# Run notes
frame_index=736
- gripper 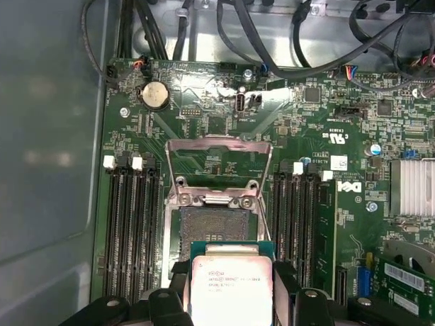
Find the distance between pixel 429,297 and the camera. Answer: about 14.9 cm
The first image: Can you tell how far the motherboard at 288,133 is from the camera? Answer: about 22.2 cm
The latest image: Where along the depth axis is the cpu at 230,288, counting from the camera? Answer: about 14.2 cm
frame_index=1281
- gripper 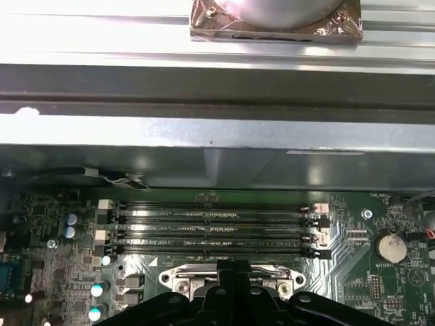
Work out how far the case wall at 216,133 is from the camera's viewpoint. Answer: about 6.3 cm
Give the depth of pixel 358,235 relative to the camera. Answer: about 20.6 cm
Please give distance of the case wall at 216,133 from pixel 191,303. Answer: about 7.7 cm
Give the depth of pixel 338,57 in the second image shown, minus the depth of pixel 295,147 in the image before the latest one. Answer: 3.6 cm
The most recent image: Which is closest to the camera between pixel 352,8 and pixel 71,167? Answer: pixel 71,167
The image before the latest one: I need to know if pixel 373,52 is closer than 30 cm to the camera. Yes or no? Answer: yes
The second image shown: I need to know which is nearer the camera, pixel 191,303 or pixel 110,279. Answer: pixel 191,303
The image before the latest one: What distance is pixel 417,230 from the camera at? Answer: about 21.6 cm
